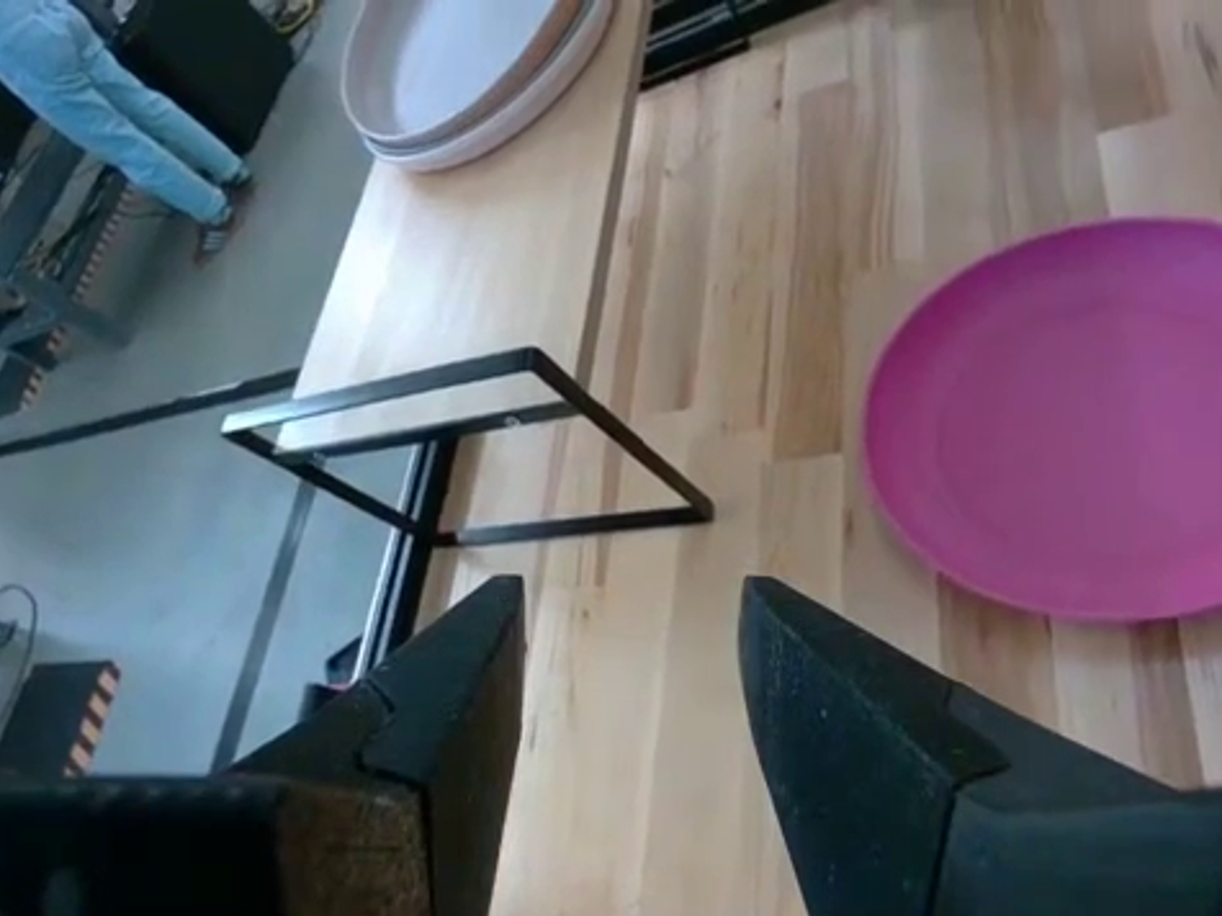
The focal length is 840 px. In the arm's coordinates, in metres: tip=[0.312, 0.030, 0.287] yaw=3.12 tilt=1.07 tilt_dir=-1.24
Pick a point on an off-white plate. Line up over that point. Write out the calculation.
Off-white plate: at (425, 158)
Spot straight below the gripper: (1016, 904)
Error right in the image ≈ -0.179 m
Error up in the image ≈ 0.381 m
Image right, in the arm's axes = (cos(yaw), sin(yaw)) = (cos(3.12), sin(3.12)) = (-1.000, 0.022)
Image up, in the arm's axes = (-sin(yaw), cos(yaw)) = (-0.022, -1.000)
Move = error right * image right + error up * image up = -0.179 * (-1.000, 0.022) + 0.381 * (-0.022, -1.000) = (0.171, -0.385) m
Goal = tip + move = (0.312, 0.030) + (0.171, -0.385) = (0.483, -0.355) m
Length of the move = sqrt(0.171^2 + (-0.385)^2) = 0.421 m
Already lined up (within 0.02 m)? 0.421 >= 0.02, so no
